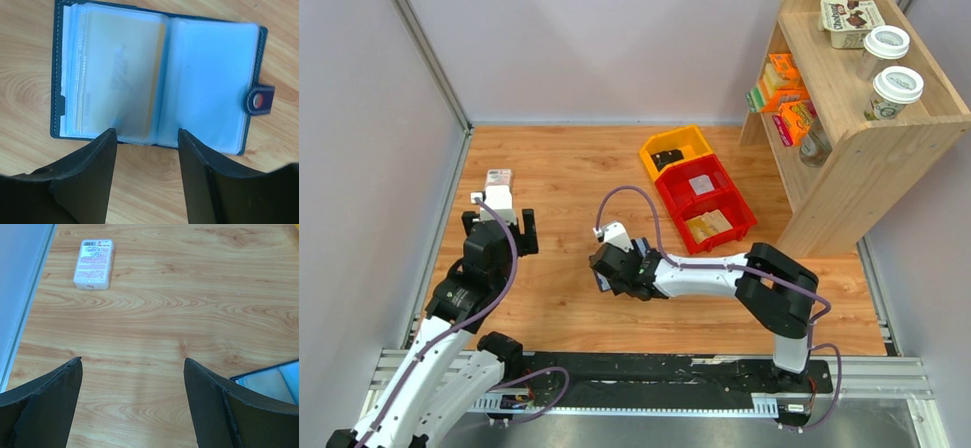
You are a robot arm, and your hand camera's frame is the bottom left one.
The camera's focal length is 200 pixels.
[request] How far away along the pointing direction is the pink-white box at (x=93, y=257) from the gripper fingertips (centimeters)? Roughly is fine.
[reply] About 31 centimeters, forward only.
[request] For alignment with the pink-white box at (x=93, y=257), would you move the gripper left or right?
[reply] Looks like left.
